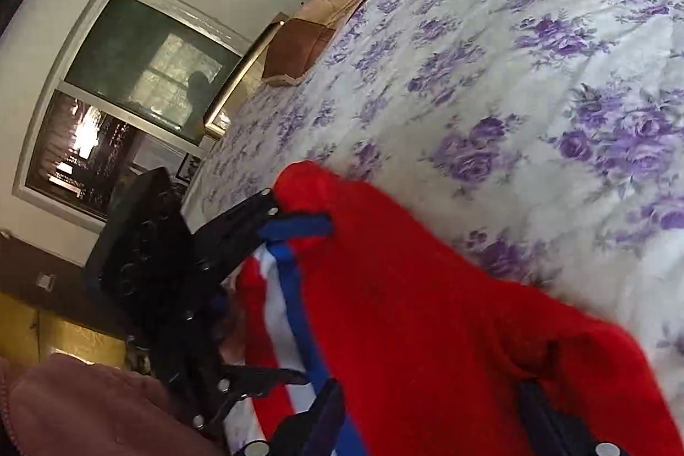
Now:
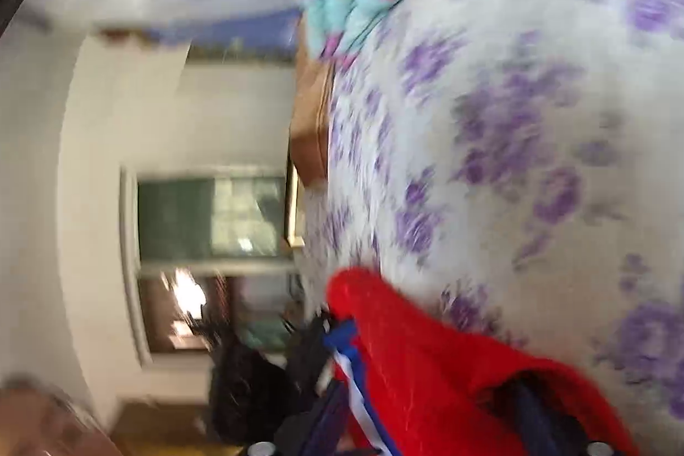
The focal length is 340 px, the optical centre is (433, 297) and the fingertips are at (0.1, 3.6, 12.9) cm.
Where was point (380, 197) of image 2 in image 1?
[409, 114]
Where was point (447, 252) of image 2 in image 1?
[505, 196]
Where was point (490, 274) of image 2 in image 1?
[560, 236]
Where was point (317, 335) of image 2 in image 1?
[251, 222]
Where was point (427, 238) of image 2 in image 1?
[481, 173]
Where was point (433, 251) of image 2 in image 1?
[484, 188]
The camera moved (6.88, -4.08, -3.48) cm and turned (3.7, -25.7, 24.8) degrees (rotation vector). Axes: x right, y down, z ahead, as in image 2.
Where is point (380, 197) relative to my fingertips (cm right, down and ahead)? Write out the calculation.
In image 1: (409, 114)
Lens distortion: too large to triangulate
Depth ≈ 26.6 cm
Right of the camera ≈ -4.3 cm
Down from the camera ≈ -8.1 cm
From the fingertips = (right, down, depth) - fingertips = (-4.3, -8.1, 26.6) - (0.1, 3.6, 12.9) = (-4.4, -11.7, 13.7) cm
Would closing now pinch that exact spot? no
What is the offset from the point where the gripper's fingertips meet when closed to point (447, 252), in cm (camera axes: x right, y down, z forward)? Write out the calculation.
In image 1: (505, 196)
Lens distortion: small
Corrected for the turn = (505, 196) rotated by (-3.7, 25.7, -24.8) degrees = (626, 142)
Shift in x = 626 - 447 = 179 px
Pixels from centre = 626 - 433 = 193 px
Depth = (focal length × move right - pixels from centre × move ahead) / shift = (340 × 6.88 - 193 × (-3.48)) / 179 = (2339.2 - (-671.64)) / 179 = 3010.84 / 179 = 16.8 cm
Right of the camera = (x - centre x) × depth / focal length = (447 - 433) × 16.8 / 340 = 0.7 cm
Down from the camera = (y - centre y) × depth / focal length = (252 - 297) × 16.8 / 340 = -2.2 cm
From the fingertips = (right, down, depth) - fingertips = (0.7, -2.2, 16.8) - (0.1, 3.6, 12.9) = (0.6, -5.8, 3.9) cm
Would closing now pinch that exact spot? no
